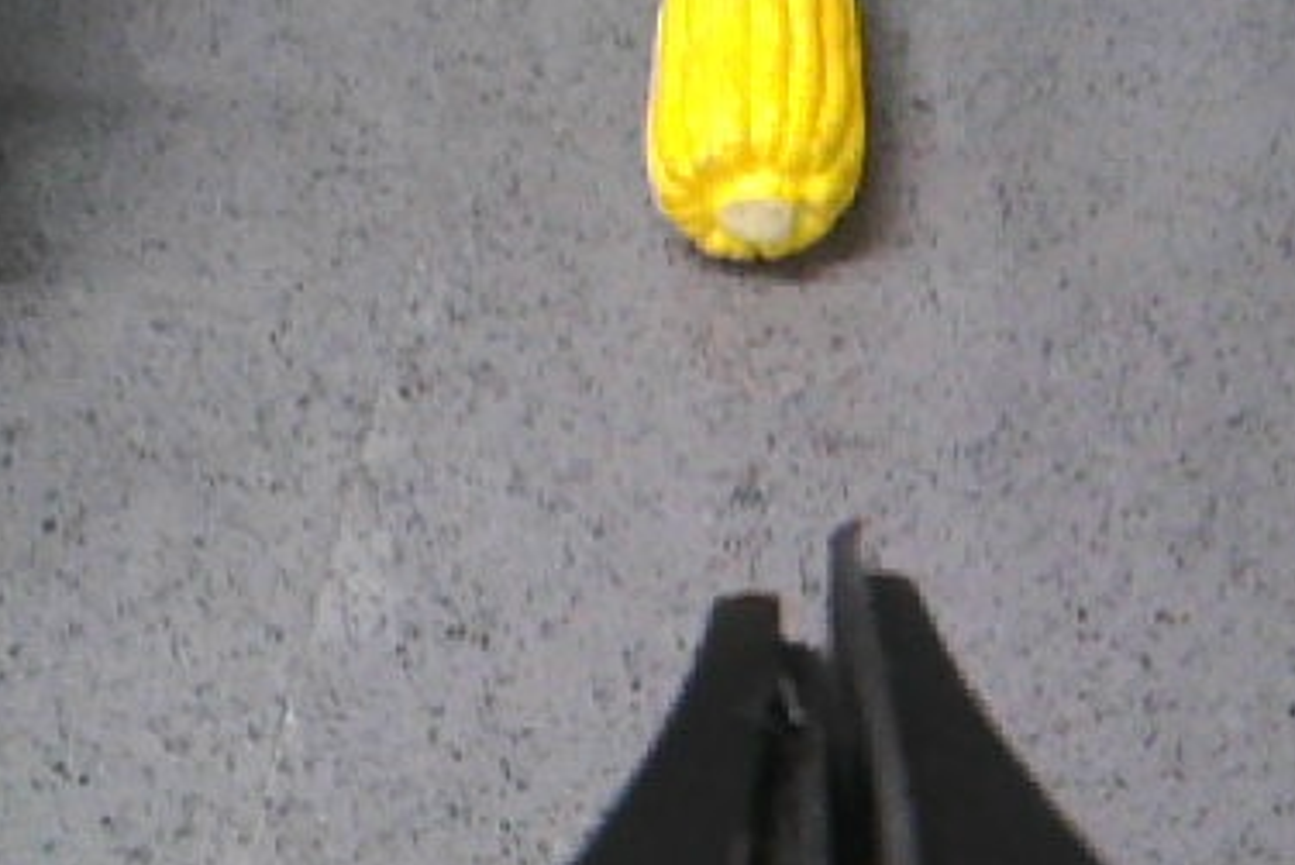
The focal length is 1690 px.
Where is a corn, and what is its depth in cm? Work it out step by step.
Location: (755, 105)
Endpoints: (659, 27), (859, 27)
Size in pixels = 859 − 659 = 200 px
True size ≈ 4.8 cm
Depth = focal length × true size ÷ size in pixels = 1690 × 4.8 ÷ 200 = 40.6 cm
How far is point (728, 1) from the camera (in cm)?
40.5
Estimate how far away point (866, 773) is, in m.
0.089
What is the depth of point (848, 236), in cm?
41.0
